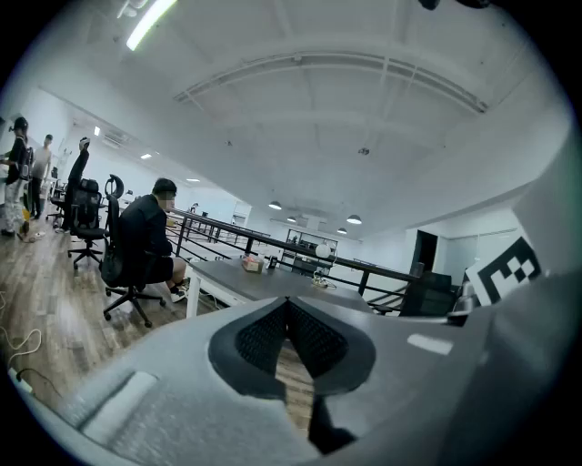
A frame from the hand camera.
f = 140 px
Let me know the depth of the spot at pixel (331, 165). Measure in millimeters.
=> 3503 mm.
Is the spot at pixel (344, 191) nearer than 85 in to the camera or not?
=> No.
